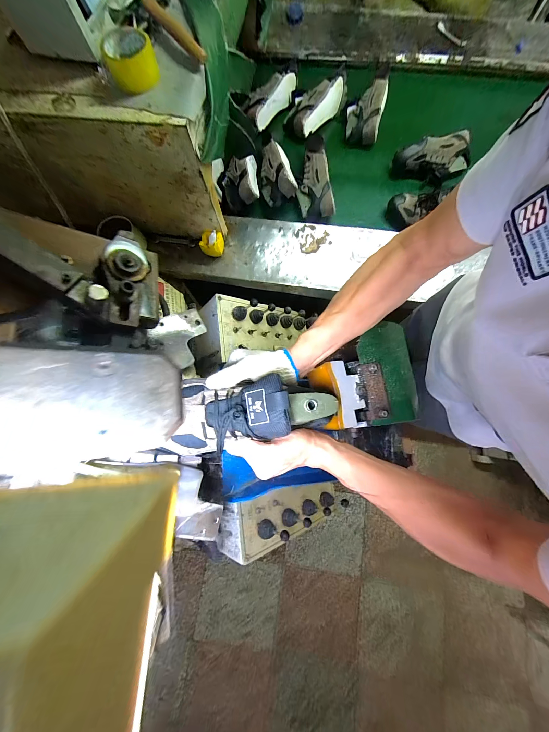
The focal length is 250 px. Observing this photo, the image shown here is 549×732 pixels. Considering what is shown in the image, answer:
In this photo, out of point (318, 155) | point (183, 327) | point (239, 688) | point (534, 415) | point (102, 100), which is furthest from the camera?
point (239, 688)

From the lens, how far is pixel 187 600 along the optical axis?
122.8 cm

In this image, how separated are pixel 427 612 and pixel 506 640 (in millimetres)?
395

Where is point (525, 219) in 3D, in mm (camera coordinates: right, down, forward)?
(197, -115, 199)

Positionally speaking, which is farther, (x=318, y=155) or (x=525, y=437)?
(x=318, y=155)

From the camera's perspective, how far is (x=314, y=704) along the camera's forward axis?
115.0 centimetres

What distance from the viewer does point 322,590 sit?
1.236m

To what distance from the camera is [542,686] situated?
116.5cm

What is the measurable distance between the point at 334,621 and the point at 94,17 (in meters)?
2.132

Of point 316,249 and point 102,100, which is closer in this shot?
point 102,100

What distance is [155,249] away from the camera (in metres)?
0.829

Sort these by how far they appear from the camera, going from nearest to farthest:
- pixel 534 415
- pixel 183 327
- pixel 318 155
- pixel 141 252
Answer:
pixel 534 415
pixel 141 252
pixel 183 327
pixel 318 155

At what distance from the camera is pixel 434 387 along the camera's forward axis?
496 mm

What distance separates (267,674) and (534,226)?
185.7 cm

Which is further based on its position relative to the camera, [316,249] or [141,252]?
[316,249]

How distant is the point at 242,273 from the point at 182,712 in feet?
6.322

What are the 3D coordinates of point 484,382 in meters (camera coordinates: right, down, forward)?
(0.251, 0.019, 0.302)

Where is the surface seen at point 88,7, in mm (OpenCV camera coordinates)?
(-376, -727, 512)

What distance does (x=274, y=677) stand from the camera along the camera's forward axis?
1181 mm

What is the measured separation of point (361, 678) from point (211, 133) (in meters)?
2.136

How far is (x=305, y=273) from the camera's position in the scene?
81.7 centimetres

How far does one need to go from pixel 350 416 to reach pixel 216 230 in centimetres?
69.9

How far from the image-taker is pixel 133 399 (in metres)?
0.116
